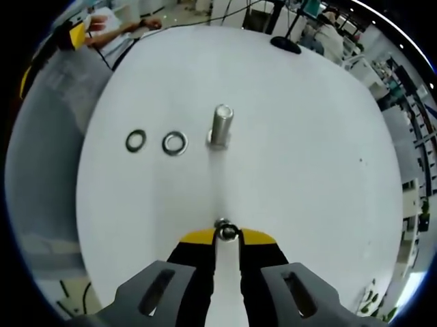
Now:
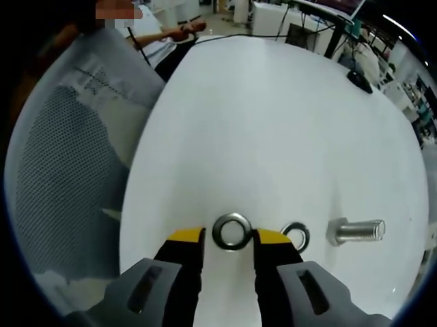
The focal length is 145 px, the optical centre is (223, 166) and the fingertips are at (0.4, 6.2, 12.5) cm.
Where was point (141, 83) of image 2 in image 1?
[99, 81]
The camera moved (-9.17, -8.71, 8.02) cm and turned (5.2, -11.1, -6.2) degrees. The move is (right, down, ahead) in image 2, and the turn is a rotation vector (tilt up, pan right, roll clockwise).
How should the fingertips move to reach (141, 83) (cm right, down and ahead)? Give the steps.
Match in image 1: (99, 81)
Lens distortion: too large to triangulate
Depth by eye ~ 16.2 cm
Right of the camera ~ -12.0 cm
Down from the camera ~ -12.2 cm
Offset = (right, down, depth) - fingertips = (-12.0, -12.2, 16.2) - (0.4, 6.2, 12.5) = (-12.4, -18.4, 3.7) cm
Would the fingertips close on that exact spot? no
